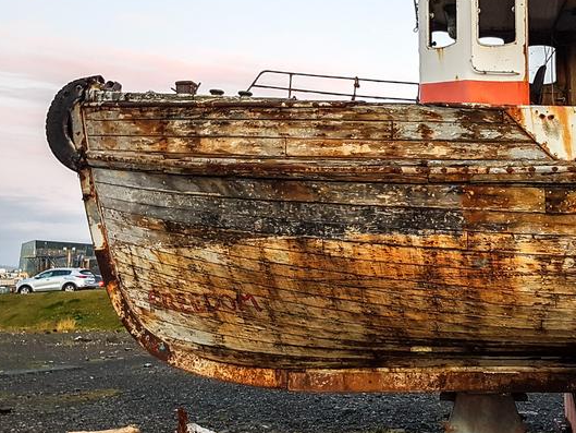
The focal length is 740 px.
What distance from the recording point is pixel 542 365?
715 cm

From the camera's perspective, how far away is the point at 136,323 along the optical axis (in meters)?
8.38

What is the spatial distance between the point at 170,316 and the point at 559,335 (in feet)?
13.0

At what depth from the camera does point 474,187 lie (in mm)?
6337

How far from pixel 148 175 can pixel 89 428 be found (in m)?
4.33

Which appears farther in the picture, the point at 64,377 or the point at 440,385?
the point at 64,377

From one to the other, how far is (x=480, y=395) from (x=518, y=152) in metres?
2.62

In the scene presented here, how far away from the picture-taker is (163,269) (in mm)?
7792

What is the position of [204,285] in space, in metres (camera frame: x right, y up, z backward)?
(-0.81, -0.67, -7.54)

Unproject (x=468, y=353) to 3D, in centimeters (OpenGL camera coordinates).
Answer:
(175, -133, -708)

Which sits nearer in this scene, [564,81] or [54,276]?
[564,81]

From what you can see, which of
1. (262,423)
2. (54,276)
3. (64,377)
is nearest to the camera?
(262,423)

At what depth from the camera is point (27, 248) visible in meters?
62.2

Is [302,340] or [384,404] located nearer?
[302,340]

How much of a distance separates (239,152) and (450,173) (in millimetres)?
1959

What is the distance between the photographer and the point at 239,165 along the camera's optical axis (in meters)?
6.86

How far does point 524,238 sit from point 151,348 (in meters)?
4.25

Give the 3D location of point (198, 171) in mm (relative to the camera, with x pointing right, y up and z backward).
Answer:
(-813, 418, -7071)

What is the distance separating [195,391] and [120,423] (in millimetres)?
3272

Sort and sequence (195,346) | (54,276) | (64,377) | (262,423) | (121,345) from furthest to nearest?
1. (54,276)
2. (121,345)
3. (64,377)
4. (262,423)
5. (195,346)

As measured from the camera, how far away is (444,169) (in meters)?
6.33

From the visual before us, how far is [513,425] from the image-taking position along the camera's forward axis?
734cm

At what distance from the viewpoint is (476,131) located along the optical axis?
6354 millimetres
